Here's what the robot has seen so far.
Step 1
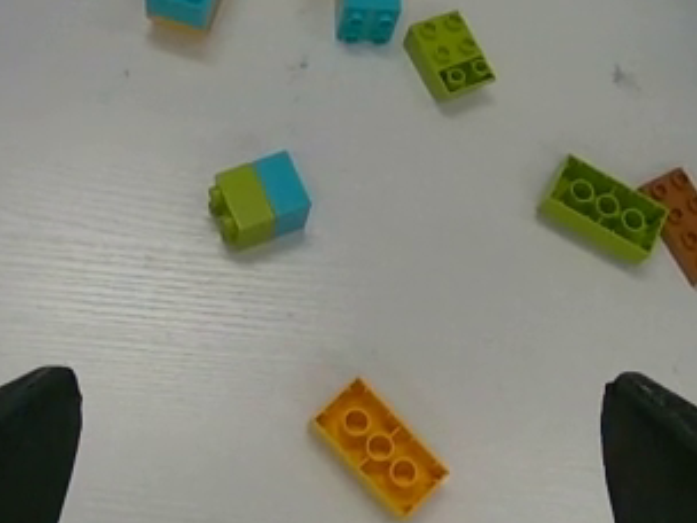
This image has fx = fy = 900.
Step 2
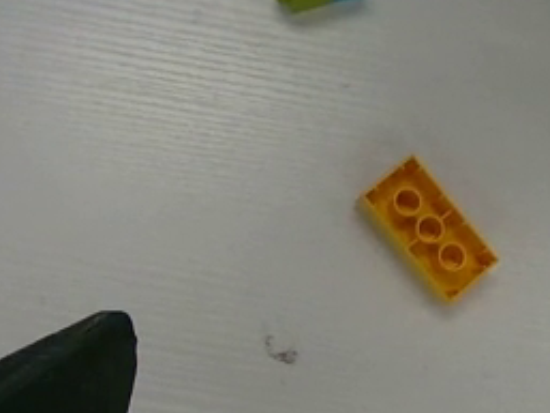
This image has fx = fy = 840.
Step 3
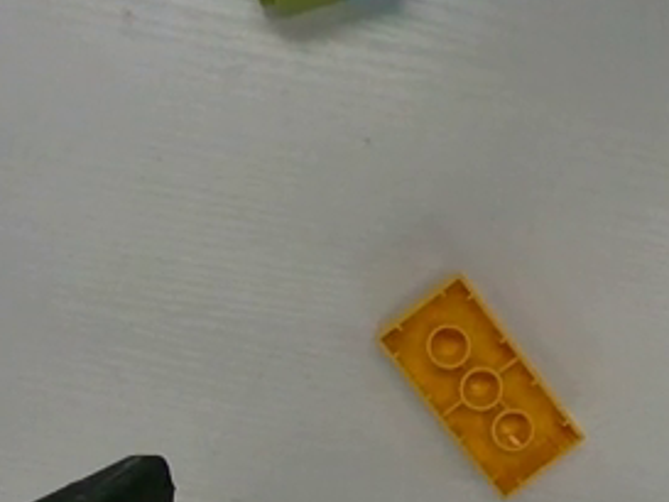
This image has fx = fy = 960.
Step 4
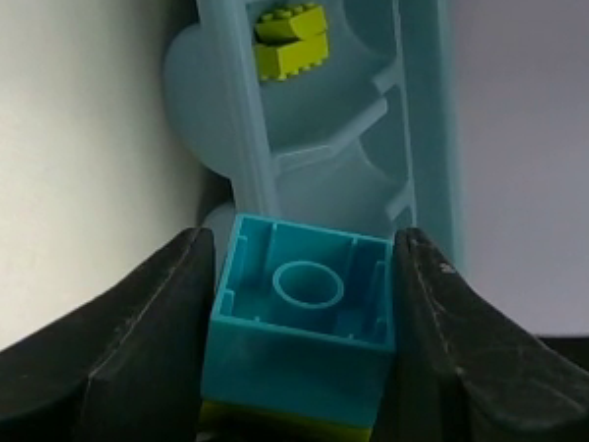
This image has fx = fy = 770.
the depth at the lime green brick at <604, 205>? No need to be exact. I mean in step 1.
About 48 cm.
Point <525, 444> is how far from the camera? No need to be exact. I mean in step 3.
It's about 28 cm away.
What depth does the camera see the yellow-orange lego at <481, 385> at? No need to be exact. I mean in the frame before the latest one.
Approximately 28 cm.
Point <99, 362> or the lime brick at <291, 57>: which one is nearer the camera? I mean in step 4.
Point <99, 362>, I think.
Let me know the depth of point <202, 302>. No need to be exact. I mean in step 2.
It's about 38 cm away.
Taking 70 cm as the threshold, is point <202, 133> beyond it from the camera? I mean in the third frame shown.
nope
